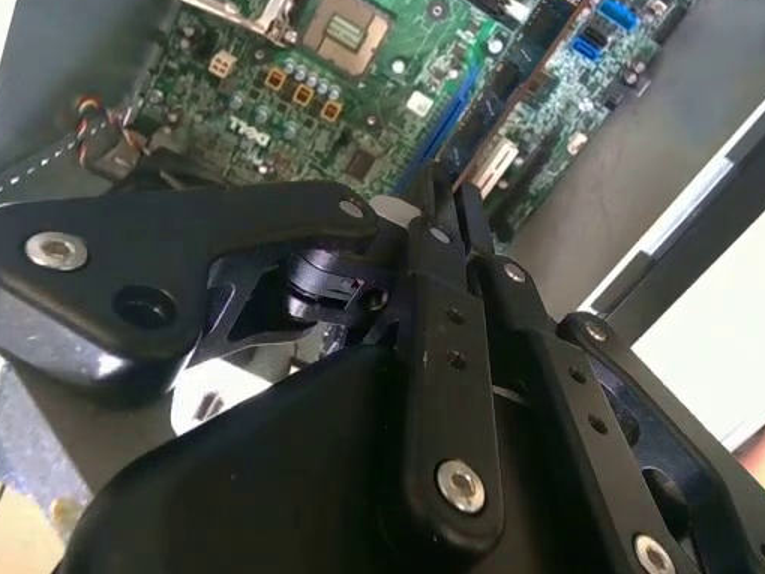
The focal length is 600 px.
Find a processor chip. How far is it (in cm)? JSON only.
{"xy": [348, 29], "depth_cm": 33.9}
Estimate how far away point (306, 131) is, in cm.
36.9
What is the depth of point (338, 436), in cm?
7.0
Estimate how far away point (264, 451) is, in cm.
6.4
